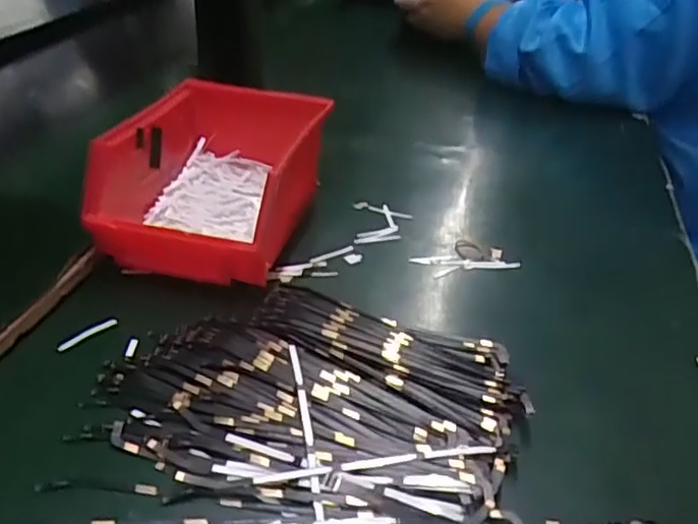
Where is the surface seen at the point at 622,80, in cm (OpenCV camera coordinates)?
(26.5, -17.6, 63.7)

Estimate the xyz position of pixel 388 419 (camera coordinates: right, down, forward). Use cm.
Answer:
(1.8, 7.2, 29.7)

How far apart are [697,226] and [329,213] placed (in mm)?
519

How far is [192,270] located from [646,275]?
0.290 m

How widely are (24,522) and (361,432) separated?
0.135 meters

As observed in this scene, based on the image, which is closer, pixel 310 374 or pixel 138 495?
pixel 138 495

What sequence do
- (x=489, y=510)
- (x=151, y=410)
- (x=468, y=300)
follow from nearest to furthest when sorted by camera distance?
1. (x=489, y=510)
2. (x=151, y=410)
3. (x=468, y=300)

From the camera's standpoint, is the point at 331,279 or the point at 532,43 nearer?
the point at 331,279

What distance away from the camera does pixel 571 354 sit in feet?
1.154

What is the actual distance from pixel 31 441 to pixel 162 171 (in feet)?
0.660

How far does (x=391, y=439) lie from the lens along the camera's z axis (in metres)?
0.285

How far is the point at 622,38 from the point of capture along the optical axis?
62.1 cm

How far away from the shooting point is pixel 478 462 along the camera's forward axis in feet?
0.898

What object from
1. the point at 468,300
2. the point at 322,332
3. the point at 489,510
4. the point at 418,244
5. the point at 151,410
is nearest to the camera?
the point at 489,510

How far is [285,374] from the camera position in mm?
313

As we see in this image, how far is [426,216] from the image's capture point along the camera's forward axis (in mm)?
479

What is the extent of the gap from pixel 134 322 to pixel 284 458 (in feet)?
0.423

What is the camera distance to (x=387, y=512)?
25.5cm

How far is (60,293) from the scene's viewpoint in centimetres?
35.4

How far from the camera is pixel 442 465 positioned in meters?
0.271

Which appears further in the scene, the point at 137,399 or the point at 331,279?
the point at 331,279

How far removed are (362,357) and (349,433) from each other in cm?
5.2

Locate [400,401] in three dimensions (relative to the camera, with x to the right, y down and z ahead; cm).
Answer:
(2.4, 6.6, 30.8)
